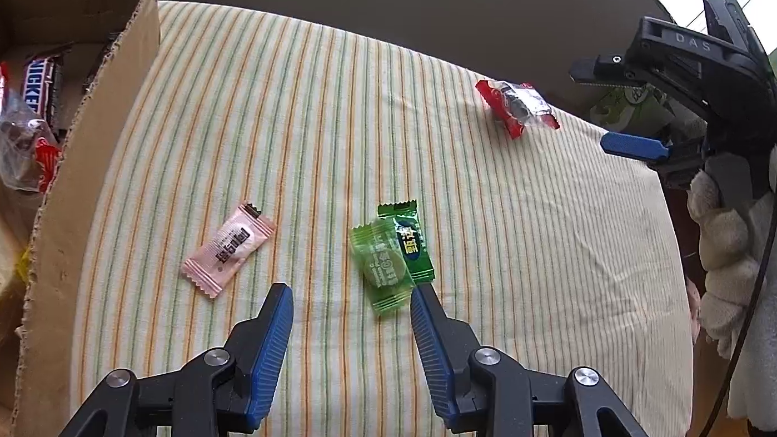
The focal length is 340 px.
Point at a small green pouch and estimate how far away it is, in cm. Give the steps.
Pixel: (372, 242)
Edge pixels: (367, 224), (398, 306)
Size in the image = √((398 - 367)² + (306 - 224)²) = 88 px
Actual size ≈ 4.7 cm
Distance = focal length × actual size / size in the image = 340 × 4.7 / 88 = 18.2 cm
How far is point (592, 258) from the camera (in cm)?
24.2
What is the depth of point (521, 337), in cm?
19.0
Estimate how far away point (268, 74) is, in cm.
20.8
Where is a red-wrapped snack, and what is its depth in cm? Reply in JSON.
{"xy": [520, 106], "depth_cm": 23.4}
